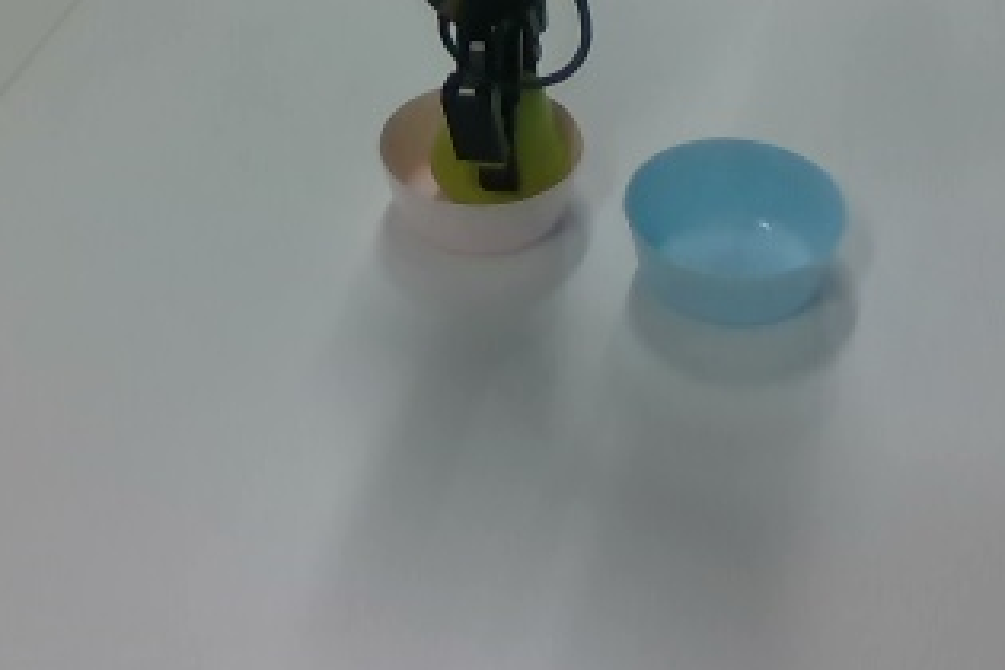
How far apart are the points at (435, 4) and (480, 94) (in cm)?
5.2
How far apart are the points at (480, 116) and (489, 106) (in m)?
0.009
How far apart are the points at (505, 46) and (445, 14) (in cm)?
4.1
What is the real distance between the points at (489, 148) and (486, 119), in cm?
2.5
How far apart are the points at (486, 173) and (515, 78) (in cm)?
6.3
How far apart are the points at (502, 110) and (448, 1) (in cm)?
7.7
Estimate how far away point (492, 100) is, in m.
0.992
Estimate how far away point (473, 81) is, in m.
0.998
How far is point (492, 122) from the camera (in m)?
1.001
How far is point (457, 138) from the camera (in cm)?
101.9
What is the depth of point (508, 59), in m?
1.026
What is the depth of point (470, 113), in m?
0.999
